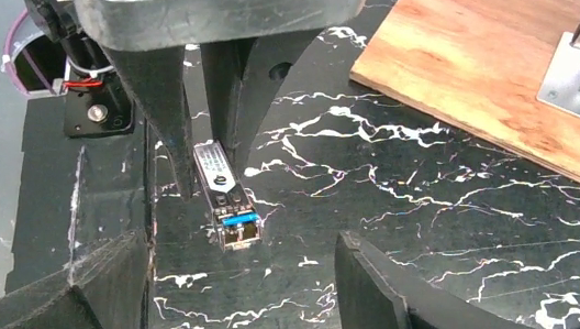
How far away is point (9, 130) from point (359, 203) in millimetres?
357

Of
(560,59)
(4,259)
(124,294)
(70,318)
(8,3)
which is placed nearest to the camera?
(70,318)

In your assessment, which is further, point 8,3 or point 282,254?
point 8,3

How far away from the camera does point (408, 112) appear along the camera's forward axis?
0.48 metres

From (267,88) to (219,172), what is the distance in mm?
37

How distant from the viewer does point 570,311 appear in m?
0.39

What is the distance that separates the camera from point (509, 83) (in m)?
0.48

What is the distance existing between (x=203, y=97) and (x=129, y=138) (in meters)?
0.09

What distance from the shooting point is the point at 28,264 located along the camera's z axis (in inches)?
15.76

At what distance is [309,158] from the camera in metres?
0.46

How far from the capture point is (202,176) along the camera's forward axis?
174mm

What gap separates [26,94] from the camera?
0.49 metres

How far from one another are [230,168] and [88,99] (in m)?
0.36

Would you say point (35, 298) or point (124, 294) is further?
point (124, 294)

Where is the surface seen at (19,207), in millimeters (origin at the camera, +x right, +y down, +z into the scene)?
(-252, 40, 427)

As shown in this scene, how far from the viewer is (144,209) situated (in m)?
0.43

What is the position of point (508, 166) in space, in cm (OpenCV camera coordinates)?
(20.2, 0.3, 45.4)

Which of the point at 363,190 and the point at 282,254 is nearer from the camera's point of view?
the point at 282,254

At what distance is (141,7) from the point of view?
0.326 feet

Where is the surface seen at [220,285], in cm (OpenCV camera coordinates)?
(-5.9, 10.2, 39.4)

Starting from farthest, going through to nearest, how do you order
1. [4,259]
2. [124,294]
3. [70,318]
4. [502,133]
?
[502,133], [4,259], [124,294], [70,318]

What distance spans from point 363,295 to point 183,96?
0.08 m

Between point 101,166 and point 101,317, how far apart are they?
37.9cm
